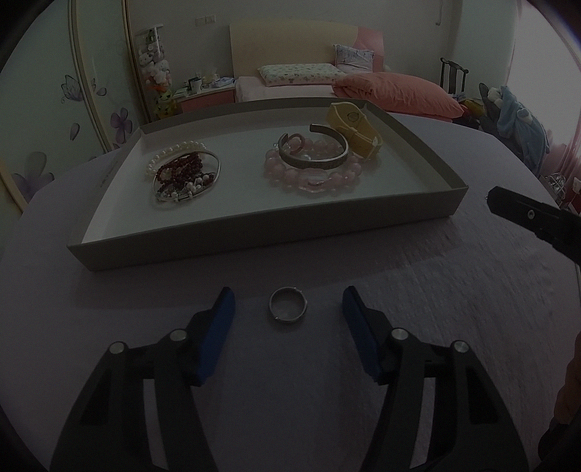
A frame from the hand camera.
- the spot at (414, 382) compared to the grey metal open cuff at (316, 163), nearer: the spot at (414, 382)
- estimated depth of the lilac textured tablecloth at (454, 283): 5.0 inches
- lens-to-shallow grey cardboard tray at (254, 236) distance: 5.2 inches
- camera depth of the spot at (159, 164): 8.4 inches
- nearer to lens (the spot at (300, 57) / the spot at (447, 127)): the spot at (447, 127)
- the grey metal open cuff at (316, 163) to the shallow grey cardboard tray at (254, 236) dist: 3.5 inches
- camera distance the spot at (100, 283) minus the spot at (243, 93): -45.5 inches
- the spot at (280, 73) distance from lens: 52.0 inches
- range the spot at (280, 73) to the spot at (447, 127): 57.1 inches
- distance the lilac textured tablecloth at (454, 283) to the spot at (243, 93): 63.1 inches
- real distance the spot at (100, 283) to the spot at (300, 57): 85.0 inches
